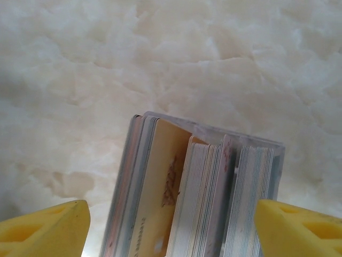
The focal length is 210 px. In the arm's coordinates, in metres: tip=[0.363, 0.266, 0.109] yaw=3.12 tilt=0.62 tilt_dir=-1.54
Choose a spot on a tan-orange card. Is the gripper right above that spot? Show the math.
Tan-orange card: pixel (155, 187)
Where the gripper would land: (174, 199)
Offset right in the image ≈ -0.011 m
Offset up in the image ≈ 0.008 m
Image right, in the arm's axes = (cos(yaw), sin(yaw)) = (cos(3.12), sin(3.12)) = (-1.000, 0.022)
Image up, in the arm's axes = (-sin(yaw), cos(yaw)) = (-0.022, -1.000)
Move = offset right × image right + offset up × image up = -0.011 × (-1.000, 0.022) + 0.008 × (-0.022, -1.000) = (0.011, -0.008) m
Goal = tip + move = (0.363, 0.266) + (0.011, -0.008) = (0.374, 0.258) m
Distance to move = √(0.011² + (-0.008)²) = 0.014 m
Lined up (within 0.02 m)? 0.014 < 0.02, so yes
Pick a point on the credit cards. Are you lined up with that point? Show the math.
Credit cards: pixel (181, 198)
Where the gripper would land: (174, 199)
Offset right in the image ≈ 0.004 m
Offset up in the image ≈ 0.001 m
Image right, in the arm's axes = (cos(yaw), sin(yaw)) = (cos(3.12), sin(3.12)) = (-1.000, 0.022)
Image up, in the arm's axes = (-sin(yaw), cos(yaw)) = (-0.022, -1.000)
Move = offset right × image right + offset up × image up = 0.004 × (-1.000, 0.022) + 0.001 × (-0.022, -1.000) = (-0.004, -0.001) m
Goal = tip + move = (0.363, 0.266) + (-0.004, -0.001) = (0.359, 0.265) m
Distance to move = √((-0.004)² + (-0.001)²) = 0.004 m
Lined up (within 0.02 m)? 0.004 < 0.02, so yes
